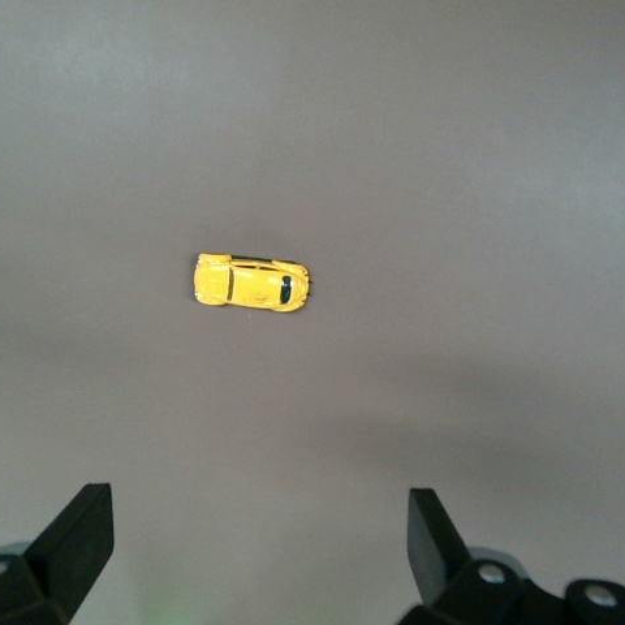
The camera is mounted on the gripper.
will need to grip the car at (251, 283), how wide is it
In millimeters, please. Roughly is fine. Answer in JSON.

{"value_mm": 43}

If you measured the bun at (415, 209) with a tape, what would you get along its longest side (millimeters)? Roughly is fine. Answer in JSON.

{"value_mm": null}

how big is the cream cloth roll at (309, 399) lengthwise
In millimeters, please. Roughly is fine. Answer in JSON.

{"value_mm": null}

